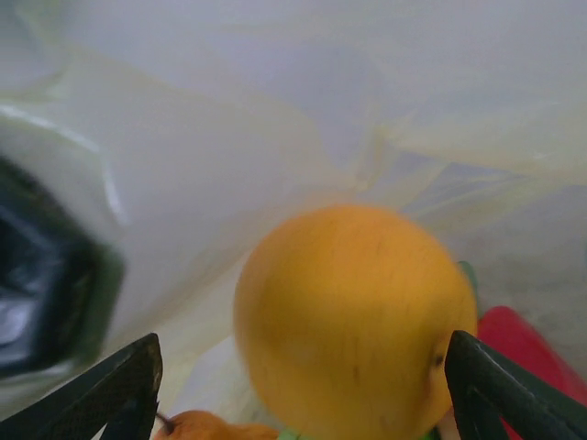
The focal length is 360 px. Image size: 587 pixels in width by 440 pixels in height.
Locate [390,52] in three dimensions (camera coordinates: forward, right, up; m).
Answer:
(0.275, 0.072, 0.129)

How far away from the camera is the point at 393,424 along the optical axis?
10.4cm

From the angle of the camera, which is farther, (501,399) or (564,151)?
(564,151)

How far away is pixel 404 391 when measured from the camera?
0.104 metres

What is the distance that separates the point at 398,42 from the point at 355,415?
26.5cm

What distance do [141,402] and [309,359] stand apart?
0.047 m

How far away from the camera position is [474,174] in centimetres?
26.1

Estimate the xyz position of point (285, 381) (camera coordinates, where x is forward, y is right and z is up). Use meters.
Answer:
(0.111, -0.003, -0.050)

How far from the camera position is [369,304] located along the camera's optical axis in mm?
107

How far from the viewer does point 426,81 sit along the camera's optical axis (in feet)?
0.902

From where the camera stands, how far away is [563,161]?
228mm

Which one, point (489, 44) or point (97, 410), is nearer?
point (97, 410)

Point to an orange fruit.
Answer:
(197, 426)

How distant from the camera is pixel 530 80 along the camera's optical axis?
26.7cm

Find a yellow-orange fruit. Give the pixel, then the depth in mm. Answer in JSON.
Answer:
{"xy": [352, 321], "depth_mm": 106}

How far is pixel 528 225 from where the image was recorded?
0.704 feet

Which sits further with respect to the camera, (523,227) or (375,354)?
(523,227)

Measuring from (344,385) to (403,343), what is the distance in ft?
0.070

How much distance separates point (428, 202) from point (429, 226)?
0.024 metres
